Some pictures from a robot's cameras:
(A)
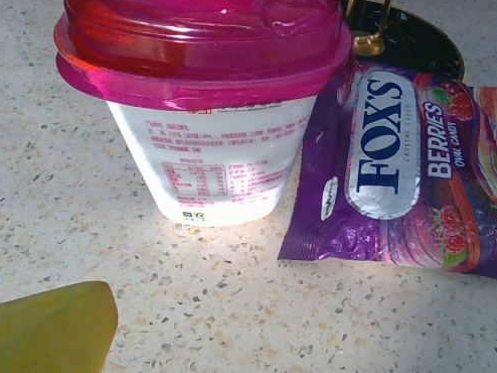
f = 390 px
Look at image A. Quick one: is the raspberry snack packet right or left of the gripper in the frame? Right
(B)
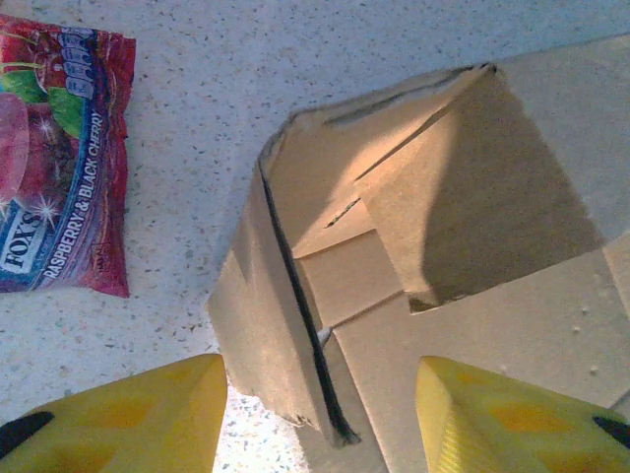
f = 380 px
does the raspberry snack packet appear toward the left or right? Left
